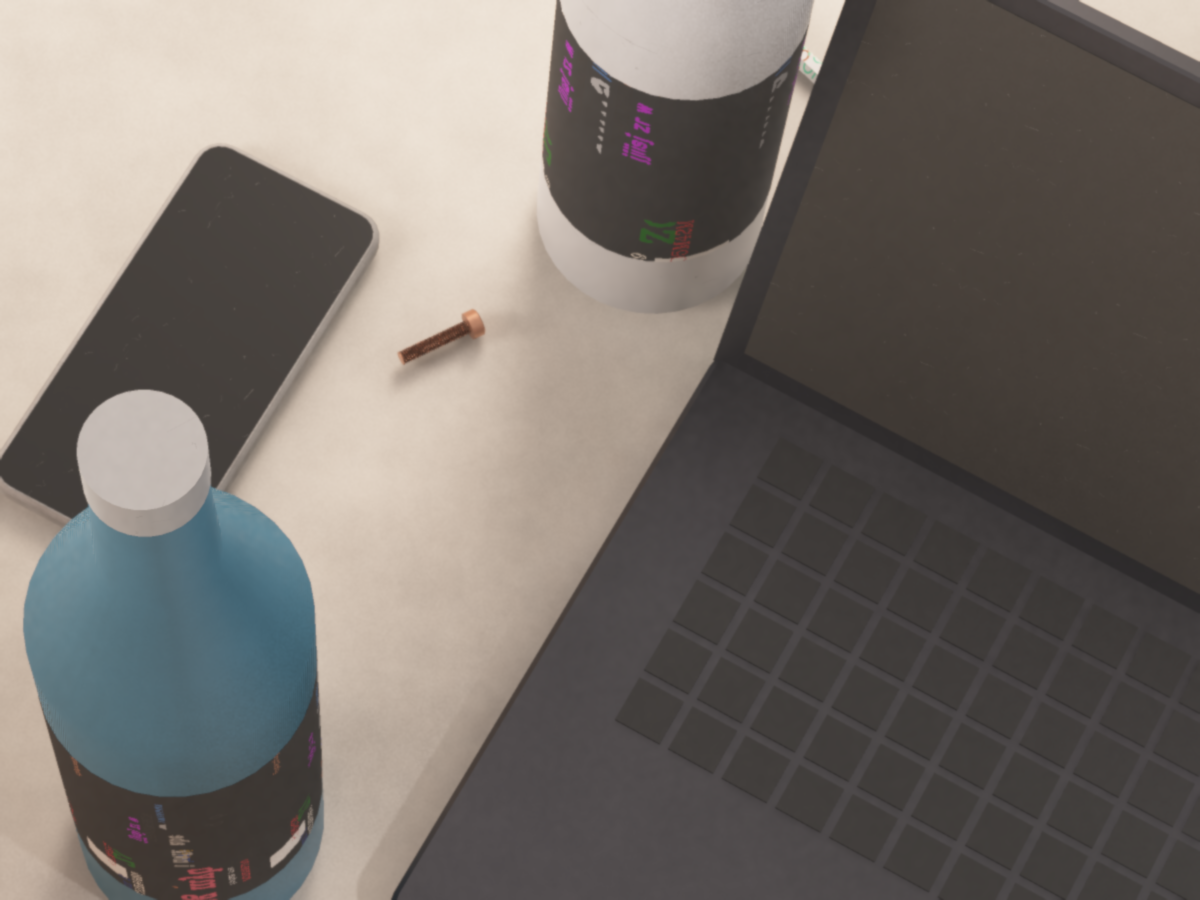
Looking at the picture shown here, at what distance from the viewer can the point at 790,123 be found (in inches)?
46.59

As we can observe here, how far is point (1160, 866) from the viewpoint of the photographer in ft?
3.537

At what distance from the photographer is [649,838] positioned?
107.2 cm

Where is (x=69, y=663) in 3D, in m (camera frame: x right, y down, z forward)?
(-0.135, 0.054, 0.881)

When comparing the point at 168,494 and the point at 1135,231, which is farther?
the point at 1135,231

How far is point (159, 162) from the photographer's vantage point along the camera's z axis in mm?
1163

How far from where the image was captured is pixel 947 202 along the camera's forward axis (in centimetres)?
104.1

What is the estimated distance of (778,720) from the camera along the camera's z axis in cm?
108.8

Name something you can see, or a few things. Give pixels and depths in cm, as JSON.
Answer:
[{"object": "bottle", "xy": [177, 670], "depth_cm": 87.0}]

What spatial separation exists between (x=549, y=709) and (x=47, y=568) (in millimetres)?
235

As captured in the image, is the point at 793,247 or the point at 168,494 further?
the point at 793,247

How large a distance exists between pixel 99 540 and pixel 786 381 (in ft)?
1.151

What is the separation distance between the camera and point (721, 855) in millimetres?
1071

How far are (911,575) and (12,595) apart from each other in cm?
28.6

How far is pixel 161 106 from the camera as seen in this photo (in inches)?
46.12

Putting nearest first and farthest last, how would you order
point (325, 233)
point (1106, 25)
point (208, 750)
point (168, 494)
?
point (168, 494) → point (208, 750) → point (1106, 25) → point (325, 233)

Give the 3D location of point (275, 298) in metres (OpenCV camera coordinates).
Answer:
(-0.106, -0.050, 1.138)

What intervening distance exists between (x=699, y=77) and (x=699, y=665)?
0.198 meters
